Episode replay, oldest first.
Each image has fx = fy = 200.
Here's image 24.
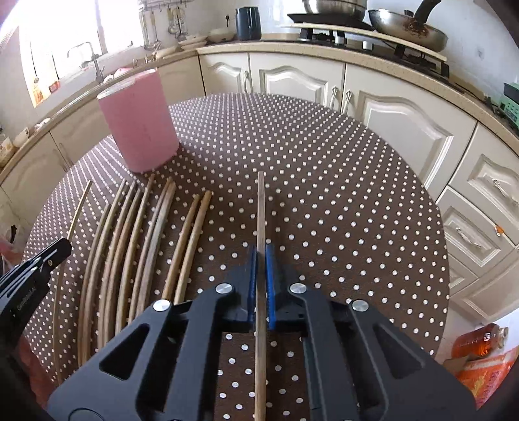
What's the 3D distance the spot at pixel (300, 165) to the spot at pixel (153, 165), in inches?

6.9 inches

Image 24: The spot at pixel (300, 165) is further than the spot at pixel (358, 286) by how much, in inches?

3.4 inches

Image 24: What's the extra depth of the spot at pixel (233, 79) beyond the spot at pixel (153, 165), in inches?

23.3 inches

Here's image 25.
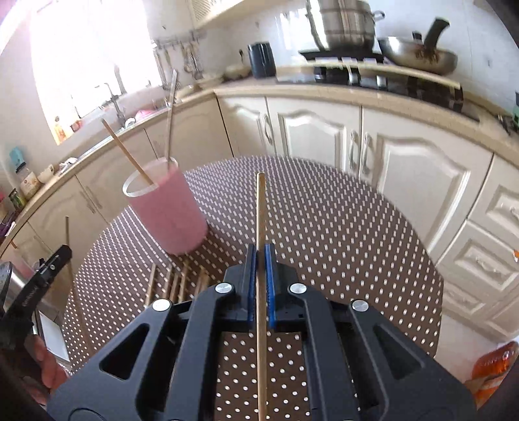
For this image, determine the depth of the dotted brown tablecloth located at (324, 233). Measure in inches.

9.6 inches

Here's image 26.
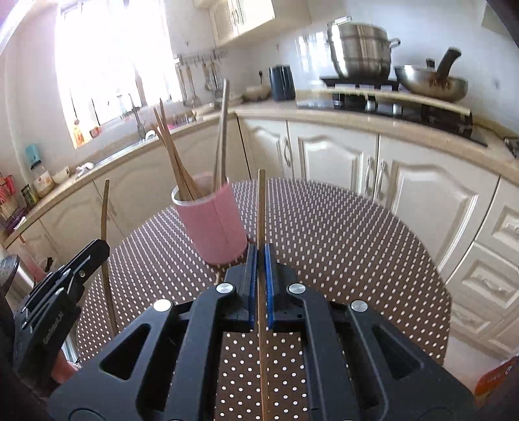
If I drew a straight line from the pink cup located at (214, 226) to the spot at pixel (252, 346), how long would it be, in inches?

6.0 inches

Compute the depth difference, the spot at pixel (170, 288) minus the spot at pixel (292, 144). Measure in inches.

-23.7 inches

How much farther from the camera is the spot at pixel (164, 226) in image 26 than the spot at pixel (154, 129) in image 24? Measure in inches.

7.7 inches

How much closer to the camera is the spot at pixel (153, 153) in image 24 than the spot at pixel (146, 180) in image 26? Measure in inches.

27.2 inches

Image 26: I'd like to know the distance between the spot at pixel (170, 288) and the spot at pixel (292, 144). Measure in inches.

29.9 inches

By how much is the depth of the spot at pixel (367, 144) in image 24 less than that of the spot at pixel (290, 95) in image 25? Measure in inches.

16.2 inches

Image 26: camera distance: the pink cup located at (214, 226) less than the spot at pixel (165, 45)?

Yes

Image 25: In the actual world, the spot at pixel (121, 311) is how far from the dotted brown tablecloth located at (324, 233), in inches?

11.8 inches

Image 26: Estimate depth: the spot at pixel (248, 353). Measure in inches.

6.4 inches

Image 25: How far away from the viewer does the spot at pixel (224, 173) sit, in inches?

15.9 inches

